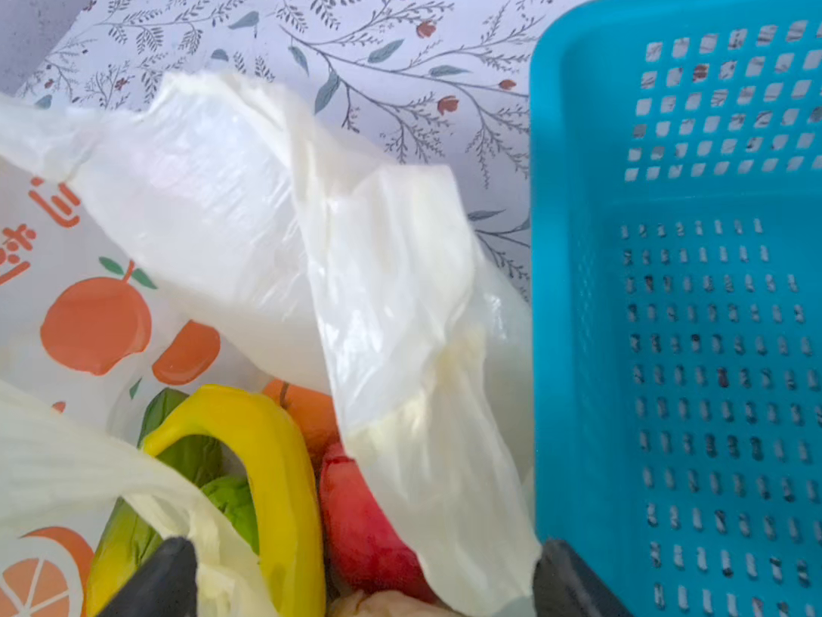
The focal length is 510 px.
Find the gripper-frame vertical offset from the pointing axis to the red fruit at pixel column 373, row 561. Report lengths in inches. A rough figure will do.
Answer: Down by 4 inches.
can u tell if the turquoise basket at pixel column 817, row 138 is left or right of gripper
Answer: Right.
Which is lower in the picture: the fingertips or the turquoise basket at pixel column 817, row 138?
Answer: The fingertips.
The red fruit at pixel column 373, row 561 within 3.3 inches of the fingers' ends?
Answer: No.
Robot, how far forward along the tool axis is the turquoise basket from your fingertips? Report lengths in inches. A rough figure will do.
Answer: 7 inches.
